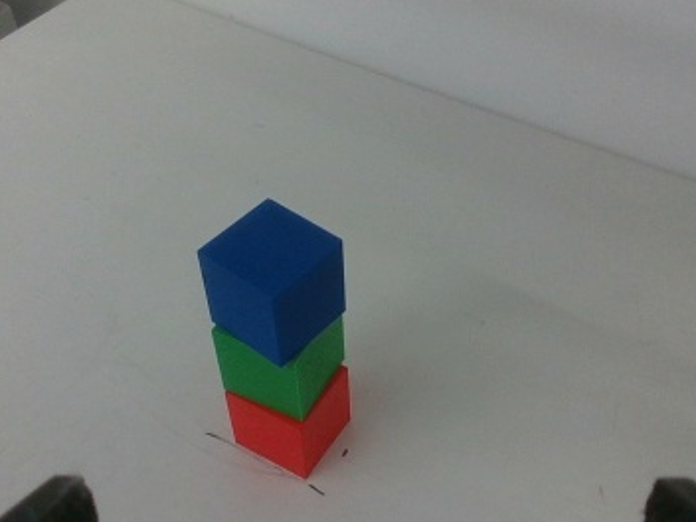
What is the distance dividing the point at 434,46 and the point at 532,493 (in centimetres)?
38.9

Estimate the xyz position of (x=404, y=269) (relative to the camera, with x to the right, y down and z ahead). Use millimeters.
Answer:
(39, 6, 622)

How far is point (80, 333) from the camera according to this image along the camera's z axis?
58.3cm

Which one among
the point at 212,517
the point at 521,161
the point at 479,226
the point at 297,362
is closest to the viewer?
the point at 297,362

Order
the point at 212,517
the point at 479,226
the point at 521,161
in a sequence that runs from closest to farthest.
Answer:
the point at 212,517
the point at 479,226
the point at 521,161

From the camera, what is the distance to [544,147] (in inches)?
28.06

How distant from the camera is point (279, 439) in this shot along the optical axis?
49.4 cm

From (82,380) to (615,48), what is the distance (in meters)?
0.432

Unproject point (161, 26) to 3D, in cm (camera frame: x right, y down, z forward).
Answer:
(-17.4, -21.7, 83.8)

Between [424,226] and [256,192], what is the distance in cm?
13.0

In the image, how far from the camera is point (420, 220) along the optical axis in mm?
656

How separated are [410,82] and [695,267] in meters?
0.287

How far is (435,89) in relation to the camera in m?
0.765

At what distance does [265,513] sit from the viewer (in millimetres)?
491

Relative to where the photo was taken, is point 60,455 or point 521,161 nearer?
point 60,455

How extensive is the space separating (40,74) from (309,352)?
0.471 metres

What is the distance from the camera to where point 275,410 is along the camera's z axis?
1.569 feet

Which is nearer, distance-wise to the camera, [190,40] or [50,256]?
[50,256]

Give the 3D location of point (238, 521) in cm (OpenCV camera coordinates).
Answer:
(-6.1, 14.4, 48.8)

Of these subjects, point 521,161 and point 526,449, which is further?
point 521,161

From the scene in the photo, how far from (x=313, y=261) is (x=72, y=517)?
1.027 feet

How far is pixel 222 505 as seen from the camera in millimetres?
495

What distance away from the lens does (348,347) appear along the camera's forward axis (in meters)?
0.574
